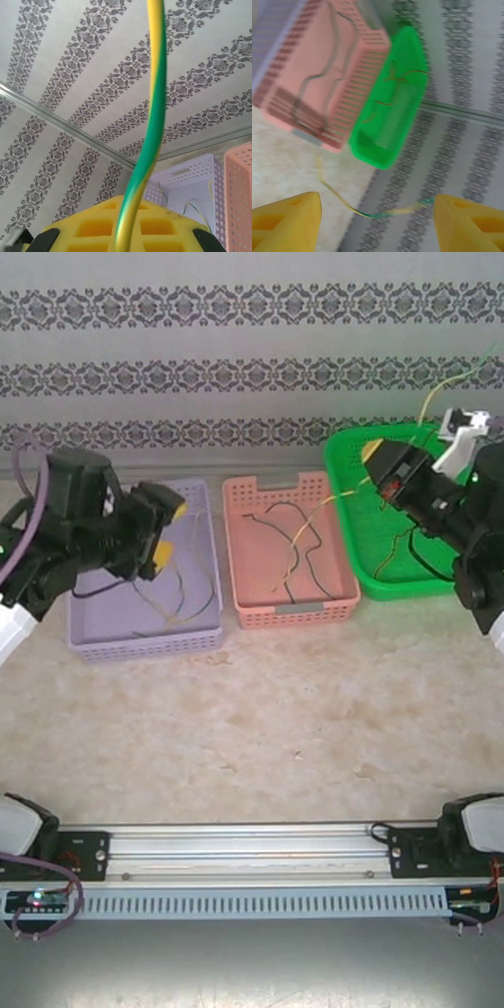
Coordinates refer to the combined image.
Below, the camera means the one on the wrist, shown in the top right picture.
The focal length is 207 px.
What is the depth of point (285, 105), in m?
0.405
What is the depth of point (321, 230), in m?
0.613
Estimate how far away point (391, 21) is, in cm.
60.3
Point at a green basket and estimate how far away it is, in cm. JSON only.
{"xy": [385, 142], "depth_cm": 68.8}
